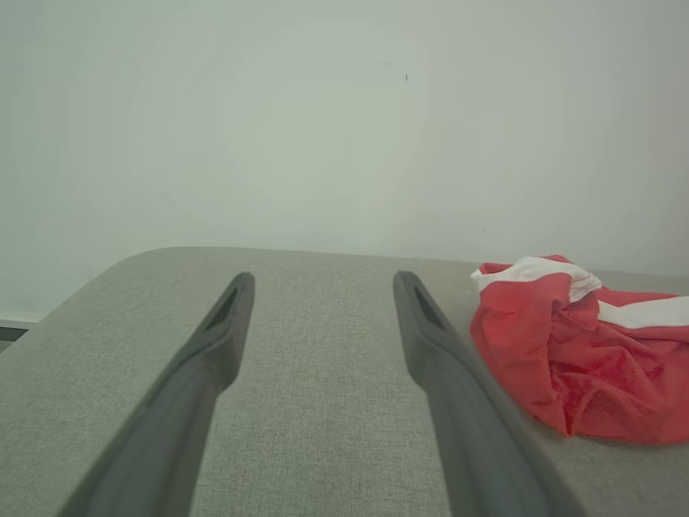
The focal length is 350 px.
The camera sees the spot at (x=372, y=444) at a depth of 9.2 inches.
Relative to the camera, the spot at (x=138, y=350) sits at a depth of 11.6 inches.
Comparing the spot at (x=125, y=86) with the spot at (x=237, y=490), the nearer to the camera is the spot at (x=237, y=490).
